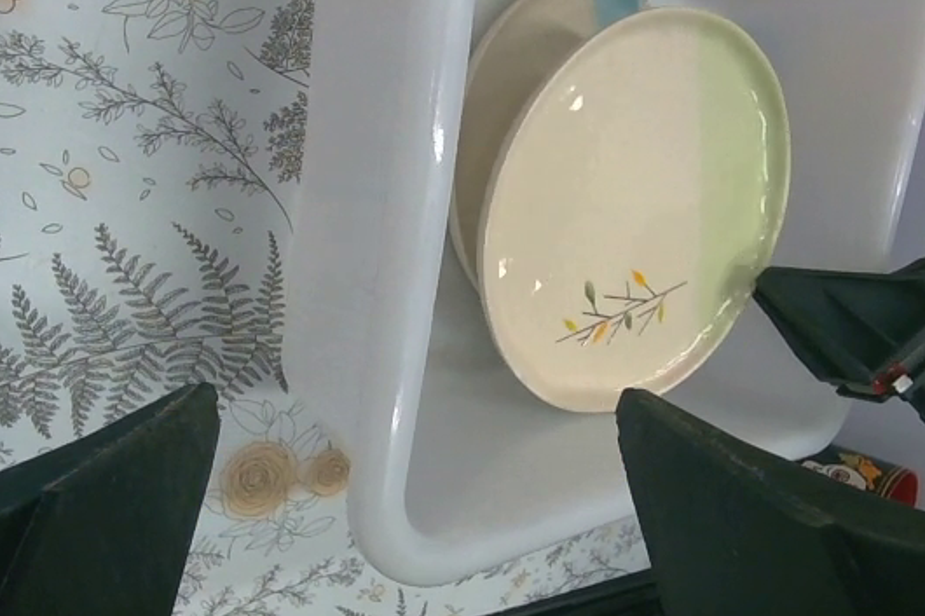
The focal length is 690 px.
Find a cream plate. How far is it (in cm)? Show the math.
Position in the image: (636, 201)
Opposite edges: (534, 392), (732, 23)
Size in pixels = sqrt((732 - 534)**2 + (392 - 23)**2) = 419 px
True size ~ 20.8 cm
Depth = focal length * true size / size in pixels = 690 * 20.8 / 419 = 34.3 cm
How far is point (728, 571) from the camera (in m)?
0.096
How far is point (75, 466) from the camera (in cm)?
9.5
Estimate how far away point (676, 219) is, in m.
0.370
